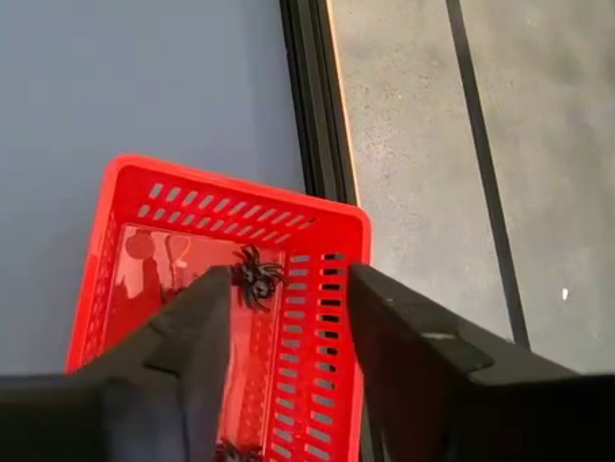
> Shift the hand to face the far-edge red bin at [234, 188]: how much over and up or down?
left 1.5 cm, then up 0.6 cm
> Teleop check — nudging the hand 10 cm forward, would it still be short of the far-edge red bin at [234, 188]?
(A) Yes
(B) No
B
